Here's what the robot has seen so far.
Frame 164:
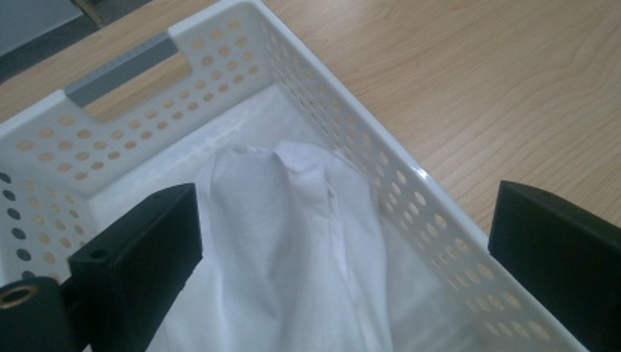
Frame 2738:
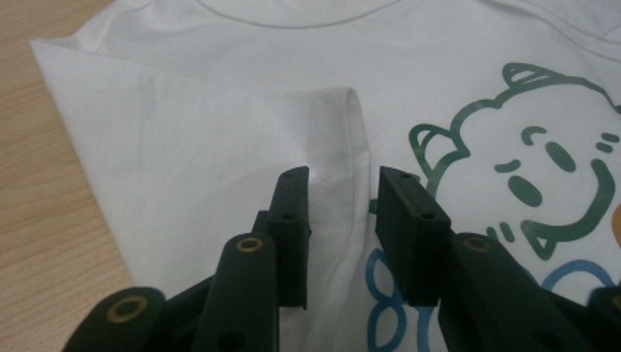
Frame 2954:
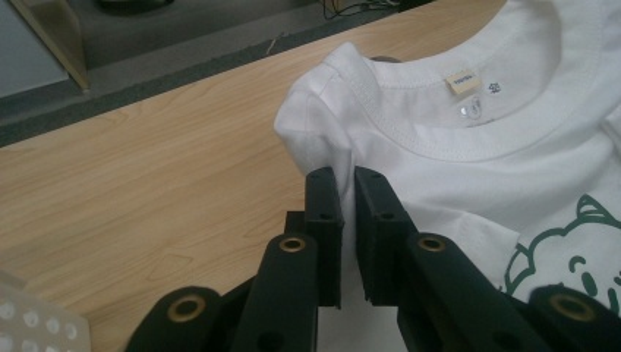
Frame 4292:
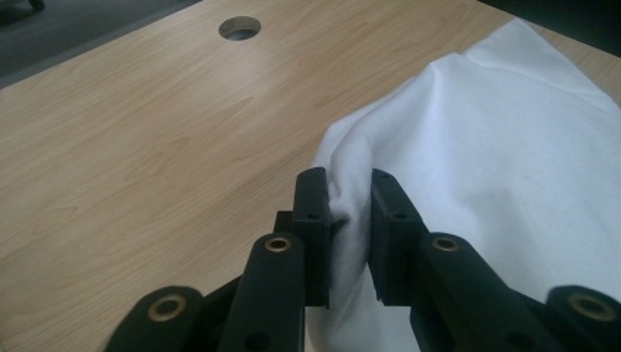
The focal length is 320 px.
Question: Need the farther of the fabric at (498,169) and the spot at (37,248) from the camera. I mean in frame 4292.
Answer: spot at (37,248)

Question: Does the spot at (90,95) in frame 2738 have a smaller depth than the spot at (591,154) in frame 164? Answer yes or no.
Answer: yes

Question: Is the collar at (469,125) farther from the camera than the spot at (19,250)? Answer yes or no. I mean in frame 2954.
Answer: no

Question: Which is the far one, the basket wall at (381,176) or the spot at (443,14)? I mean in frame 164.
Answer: spot at (443,14)

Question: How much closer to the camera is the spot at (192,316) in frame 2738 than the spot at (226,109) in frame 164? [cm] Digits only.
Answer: 22.2

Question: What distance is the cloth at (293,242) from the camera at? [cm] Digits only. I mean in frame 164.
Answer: 16.9

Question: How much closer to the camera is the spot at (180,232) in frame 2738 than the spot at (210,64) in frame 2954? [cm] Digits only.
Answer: 123.8

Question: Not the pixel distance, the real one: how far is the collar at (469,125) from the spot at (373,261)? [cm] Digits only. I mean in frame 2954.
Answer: 12.6

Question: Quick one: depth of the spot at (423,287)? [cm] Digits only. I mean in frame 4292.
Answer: 6.9

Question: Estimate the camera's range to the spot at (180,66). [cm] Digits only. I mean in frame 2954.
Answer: 133.5

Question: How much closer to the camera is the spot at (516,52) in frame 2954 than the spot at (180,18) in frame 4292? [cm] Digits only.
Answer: 19.9

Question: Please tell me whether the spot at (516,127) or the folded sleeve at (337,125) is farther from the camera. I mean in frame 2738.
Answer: spot at (516,127)

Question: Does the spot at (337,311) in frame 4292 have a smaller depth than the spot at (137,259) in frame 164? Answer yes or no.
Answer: no

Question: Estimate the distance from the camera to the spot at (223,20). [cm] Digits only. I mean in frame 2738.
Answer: 14.3

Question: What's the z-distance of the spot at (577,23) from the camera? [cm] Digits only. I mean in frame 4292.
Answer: 37.0

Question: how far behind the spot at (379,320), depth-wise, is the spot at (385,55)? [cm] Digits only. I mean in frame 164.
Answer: 12.0

